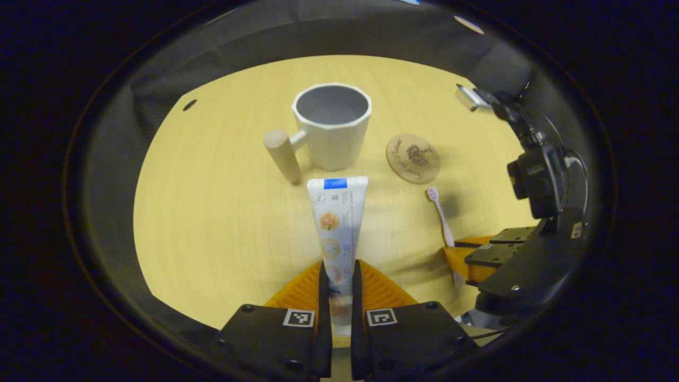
the white cup at (x=332, y=127) distance from lens: 14.8 cm
camera-to-white toothpaste tube at (x=336, y=223) distance: 9.6 cm
the coaster at (x=413, y=158) depth (from camera): 25.0 cm
